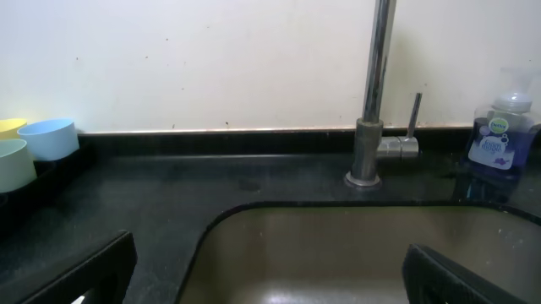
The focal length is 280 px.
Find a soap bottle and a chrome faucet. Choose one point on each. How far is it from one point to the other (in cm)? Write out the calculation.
Soap bottle: pixel (505, 123), depth: about 39.1 cm
Chrome faucet: pixel (374, 147), depth: about 37.8 cm
Gap in the image plane: about 19.6 cm
Depth gap = 39.1 - 37.8 = 1.3 cm
Straight-line distance = sqrt(gap in the image plane^2 + depth gap^2) = sqrt(19.6^2 + 1.3^2) = 19.6 cm
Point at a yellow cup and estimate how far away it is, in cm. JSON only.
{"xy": [18, 125], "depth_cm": 48.0}
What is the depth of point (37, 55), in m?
0.45
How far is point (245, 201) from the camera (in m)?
0.38
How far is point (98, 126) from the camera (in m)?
0.50
